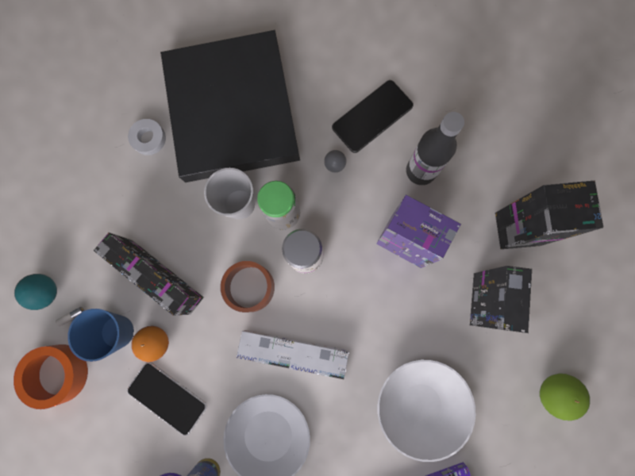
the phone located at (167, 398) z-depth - 0.808 m
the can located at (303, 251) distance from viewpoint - 0.726 m
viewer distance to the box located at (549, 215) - 0.646 m
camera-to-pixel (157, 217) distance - 0.868 m
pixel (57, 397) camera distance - 0.776 m
